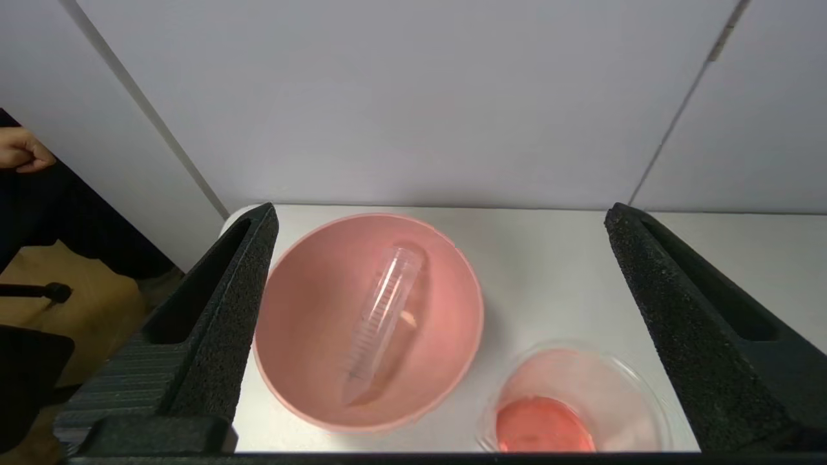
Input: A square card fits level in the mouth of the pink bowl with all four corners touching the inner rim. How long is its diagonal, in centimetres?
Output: 14
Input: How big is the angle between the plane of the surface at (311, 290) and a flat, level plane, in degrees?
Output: 67
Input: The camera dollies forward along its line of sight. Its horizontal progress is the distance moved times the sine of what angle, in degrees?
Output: 32
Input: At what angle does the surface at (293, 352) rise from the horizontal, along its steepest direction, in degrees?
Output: 68
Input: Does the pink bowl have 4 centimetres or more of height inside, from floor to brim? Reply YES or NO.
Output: YES.
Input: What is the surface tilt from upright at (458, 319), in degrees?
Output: 25
